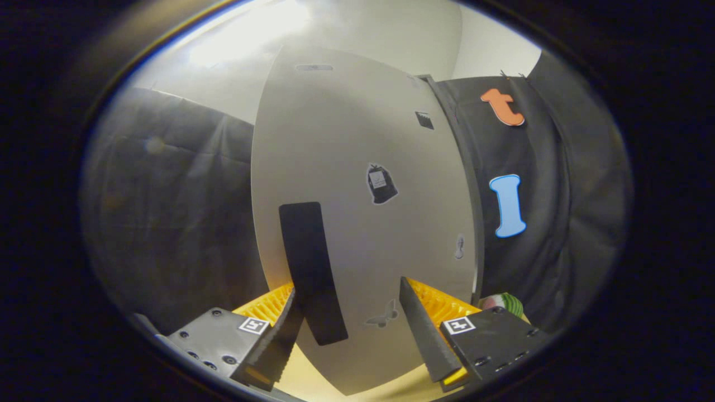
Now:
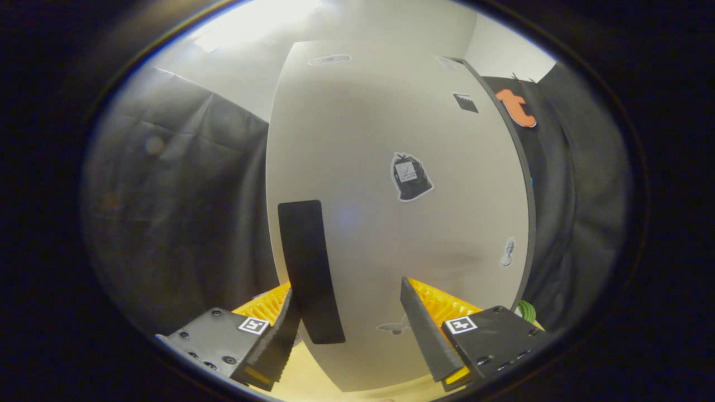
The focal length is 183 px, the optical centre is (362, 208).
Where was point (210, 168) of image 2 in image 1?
[233, 182]
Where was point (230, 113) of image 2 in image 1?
[244, 132]
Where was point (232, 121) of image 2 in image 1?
[247, 139]
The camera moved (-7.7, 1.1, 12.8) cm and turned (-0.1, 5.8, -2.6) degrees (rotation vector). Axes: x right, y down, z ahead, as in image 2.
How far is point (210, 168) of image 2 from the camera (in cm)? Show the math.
Same point in image 1: (233, 182)
Lens distortion: too large to triangulate
Depth by eye ≈ 55.7 cm
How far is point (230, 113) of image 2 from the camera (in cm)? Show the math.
Same point in image 1: (244, 132)
Lens distortion: too large to triangulate
Depth by eye ≈ 62.2 cm
